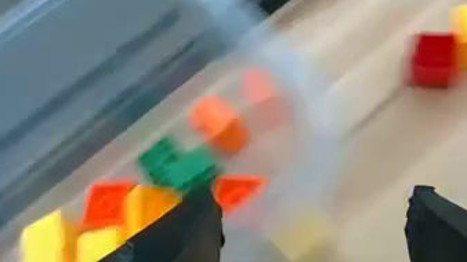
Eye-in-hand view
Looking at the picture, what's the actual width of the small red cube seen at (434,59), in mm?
29 mm

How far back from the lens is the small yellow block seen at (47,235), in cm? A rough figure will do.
30 cm

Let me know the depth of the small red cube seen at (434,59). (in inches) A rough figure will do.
12 in

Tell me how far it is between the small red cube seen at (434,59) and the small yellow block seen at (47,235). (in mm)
288 mm

